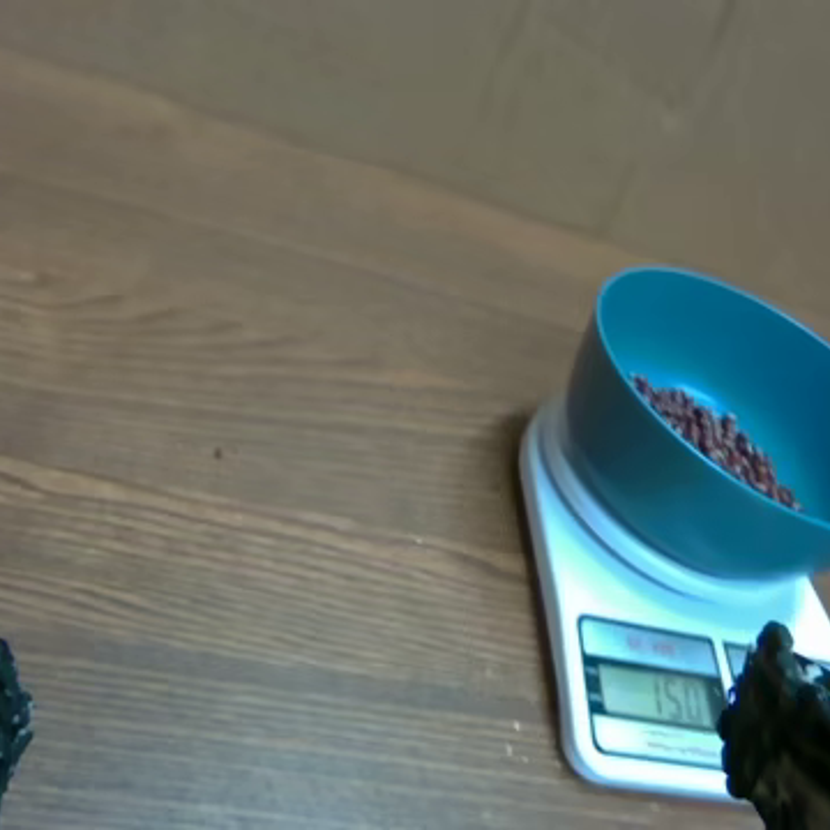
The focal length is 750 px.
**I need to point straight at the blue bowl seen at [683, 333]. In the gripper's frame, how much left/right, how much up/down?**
Right: 16.0 cm; down: 6.6 cm.

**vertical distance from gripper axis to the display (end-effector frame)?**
Down: 15.8 cm.

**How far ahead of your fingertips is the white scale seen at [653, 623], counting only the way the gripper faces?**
17.8 cm.

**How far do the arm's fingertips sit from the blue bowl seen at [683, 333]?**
36.1 cm.

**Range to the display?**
29.9 cm.

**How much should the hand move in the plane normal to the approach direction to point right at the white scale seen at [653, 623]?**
Right: 11.3 cm; down: 14.8 cm.

